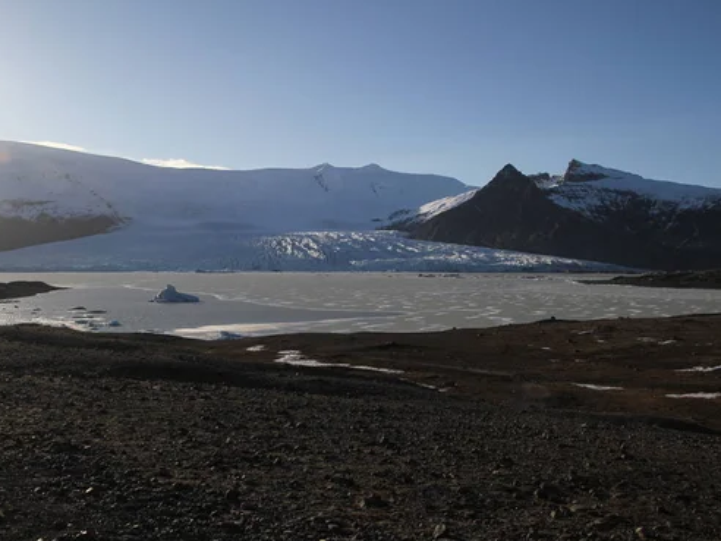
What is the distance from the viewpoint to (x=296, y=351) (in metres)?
31.0

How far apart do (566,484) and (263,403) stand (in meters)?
6.68

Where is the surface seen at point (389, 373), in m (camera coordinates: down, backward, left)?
(3.48, -24.91, -0.97)

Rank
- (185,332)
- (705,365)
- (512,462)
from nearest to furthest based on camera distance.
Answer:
(512,462)
(705,365)
(185,332)

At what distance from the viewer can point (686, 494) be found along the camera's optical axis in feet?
28.9

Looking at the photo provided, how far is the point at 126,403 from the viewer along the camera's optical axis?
12.7 meters

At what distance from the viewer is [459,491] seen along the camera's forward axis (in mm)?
8077

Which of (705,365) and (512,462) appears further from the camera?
(705,365)

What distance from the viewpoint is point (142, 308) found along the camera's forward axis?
5353 centimetres

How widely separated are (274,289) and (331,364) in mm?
52180

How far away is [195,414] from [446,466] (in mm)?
4649

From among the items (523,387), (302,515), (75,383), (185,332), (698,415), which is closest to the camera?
(302,515)

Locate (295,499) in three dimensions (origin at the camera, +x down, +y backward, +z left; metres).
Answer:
(2.31, -7.40, 0.66)

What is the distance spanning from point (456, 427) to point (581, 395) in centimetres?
950

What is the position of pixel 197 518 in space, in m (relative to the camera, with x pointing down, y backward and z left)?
(2.17, -6.42, 1.43)

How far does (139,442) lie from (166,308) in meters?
45.4

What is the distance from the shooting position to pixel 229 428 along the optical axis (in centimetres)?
1102

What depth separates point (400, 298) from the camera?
217ft

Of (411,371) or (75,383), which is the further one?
(411,371)

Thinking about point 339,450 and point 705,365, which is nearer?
point 339,450

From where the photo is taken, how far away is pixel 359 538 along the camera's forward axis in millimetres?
6256

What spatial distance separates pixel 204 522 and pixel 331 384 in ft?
39.5

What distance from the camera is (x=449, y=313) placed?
51.8m
